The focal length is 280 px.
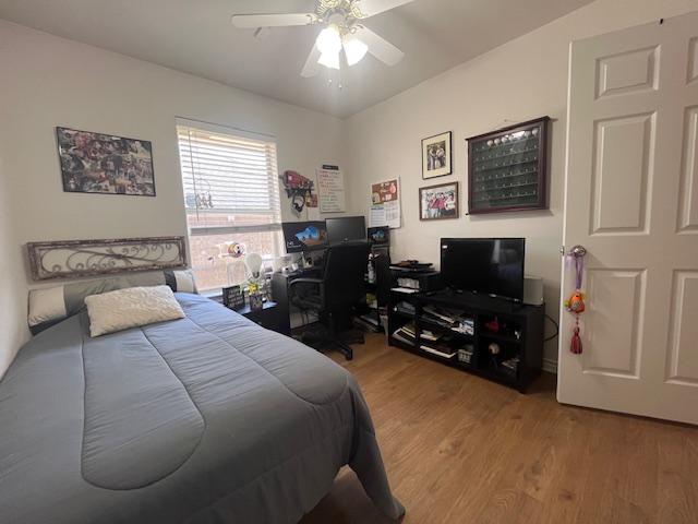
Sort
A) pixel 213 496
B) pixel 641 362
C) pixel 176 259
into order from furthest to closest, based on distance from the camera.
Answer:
pixel 176 259 > pixel 641 362 > pixel 213 496

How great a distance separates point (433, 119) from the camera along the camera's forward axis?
8.66 feet

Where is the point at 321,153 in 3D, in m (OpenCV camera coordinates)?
(-0.33, -1.27, 3.31)

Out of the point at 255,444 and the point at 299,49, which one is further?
the point at 299,49

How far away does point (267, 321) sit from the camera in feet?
8.23

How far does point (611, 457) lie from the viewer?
133 cm

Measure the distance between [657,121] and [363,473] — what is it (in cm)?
215

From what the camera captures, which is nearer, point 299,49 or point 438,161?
point 299,49

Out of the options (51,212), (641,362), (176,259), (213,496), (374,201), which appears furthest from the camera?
(374,201)

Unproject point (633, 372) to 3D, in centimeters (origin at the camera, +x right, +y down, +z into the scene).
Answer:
(160, 62, 159)

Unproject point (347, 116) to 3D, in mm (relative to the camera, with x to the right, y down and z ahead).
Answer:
(-20, -1778, 3453)

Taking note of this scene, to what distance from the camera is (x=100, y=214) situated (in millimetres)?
2033

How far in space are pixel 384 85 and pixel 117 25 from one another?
204cm

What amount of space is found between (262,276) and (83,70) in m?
1.95

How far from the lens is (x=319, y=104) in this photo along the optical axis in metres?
3.07

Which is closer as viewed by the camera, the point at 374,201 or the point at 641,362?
the point at 641,362

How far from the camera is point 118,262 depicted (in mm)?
2084

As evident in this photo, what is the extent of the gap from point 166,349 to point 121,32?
2.10 metres

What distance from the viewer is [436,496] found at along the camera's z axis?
119 cm

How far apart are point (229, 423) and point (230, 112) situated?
2.71 meters

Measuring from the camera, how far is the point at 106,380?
99 centimetres

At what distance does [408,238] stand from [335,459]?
2340mm

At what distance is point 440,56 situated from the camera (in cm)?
227
